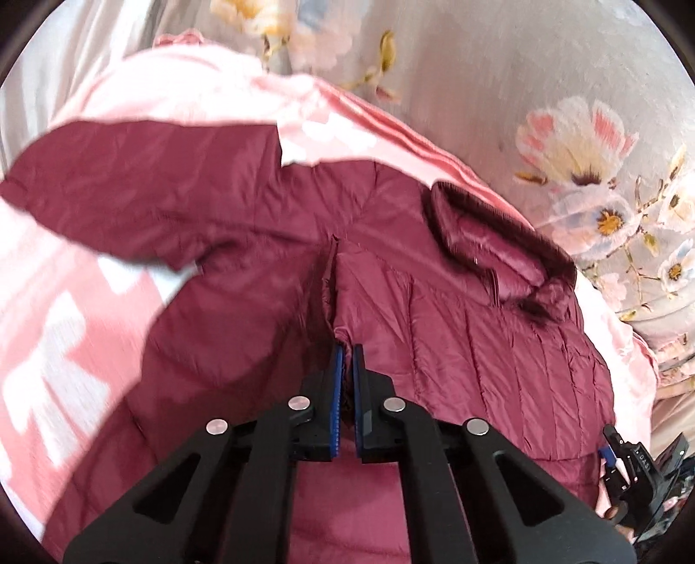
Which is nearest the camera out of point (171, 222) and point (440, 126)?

point (171, 222)

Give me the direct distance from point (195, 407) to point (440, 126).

43.7 cm

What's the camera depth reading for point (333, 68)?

32.0 cm

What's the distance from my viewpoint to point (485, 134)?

30.8 cm

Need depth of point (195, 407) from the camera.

11.4 cm

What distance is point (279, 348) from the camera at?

15.2 cm

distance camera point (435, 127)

34.4 cm

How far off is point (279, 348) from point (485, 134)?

38.5 cm

